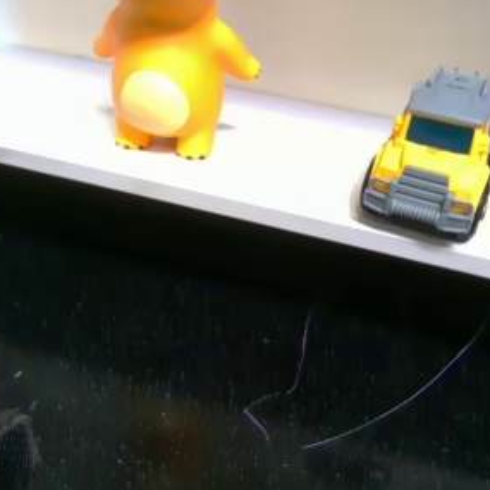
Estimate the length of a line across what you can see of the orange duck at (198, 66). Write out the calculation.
Physical size ≈ 8.3 cm
Opposite edges: (114, 66), (258, 66)
Size in pixels = 258 − 114 = 144 px
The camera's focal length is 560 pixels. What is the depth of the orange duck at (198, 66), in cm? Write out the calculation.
Distance from the camera = focal length × physical size ÷ size in pixels = 560 × 8.3 ÷ 144 = 32.3 cm
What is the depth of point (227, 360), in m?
0.333
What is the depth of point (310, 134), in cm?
39.7
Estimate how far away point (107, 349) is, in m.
0.329
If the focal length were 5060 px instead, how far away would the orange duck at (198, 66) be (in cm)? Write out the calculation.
Distance from the camera = focal length × physical size ÷ size in pixels = 5060 × 8.3 ÷ 144 = 291.7 cm
